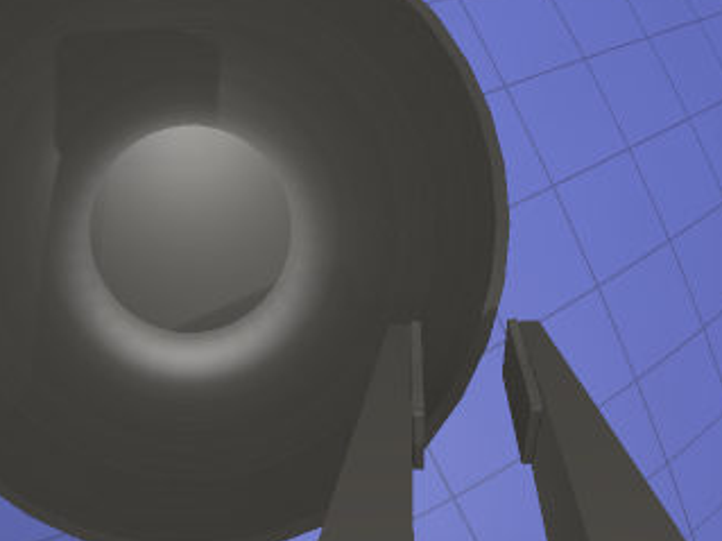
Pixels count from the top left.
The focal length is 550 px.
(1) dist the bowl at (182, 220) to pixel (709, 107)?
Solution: approx. 19.1 cm
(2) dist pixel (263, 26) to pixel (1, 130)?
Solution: approx. 7.5 cm
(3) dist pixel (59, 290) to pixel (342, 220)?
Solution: approx. 7.8 cm
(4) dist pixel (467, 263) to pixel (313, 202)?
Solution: approx. 4.8 cm
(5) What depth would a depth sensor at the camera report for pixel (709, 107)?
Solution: approx. 17.6 cm
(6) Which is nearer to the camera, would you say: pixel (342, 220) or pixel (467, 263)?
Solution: pixel (467, 263)
